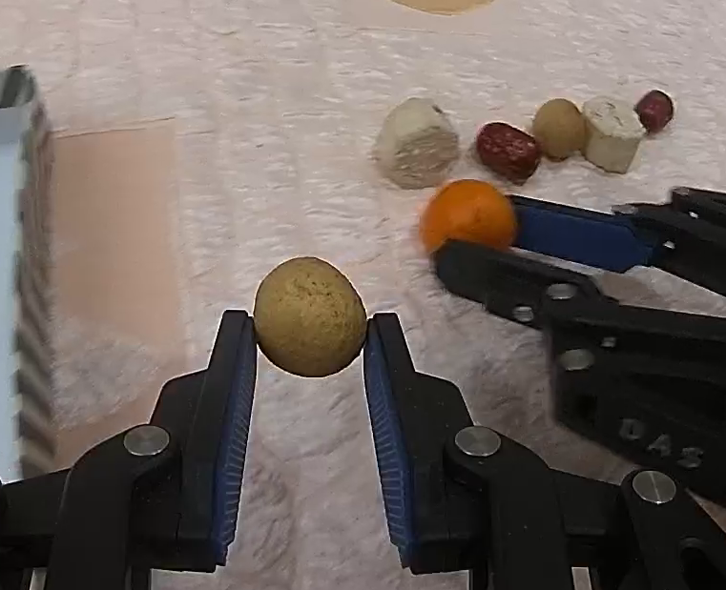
Distance (point <30, 259>, point <486, 257>) (cm) ... 13.3
depth separation point <83, 101> to point <474, 30> (cm) ... 6.6
point <486, 257> rearward offset from point <194, 435> (cm) ... 8.5
depth at point <633, 311> (cm) ... 13.6
depth of point <413, 528> (cm) ... 7.6
estimated depth of point <30, 259> (cm) ... 14.9
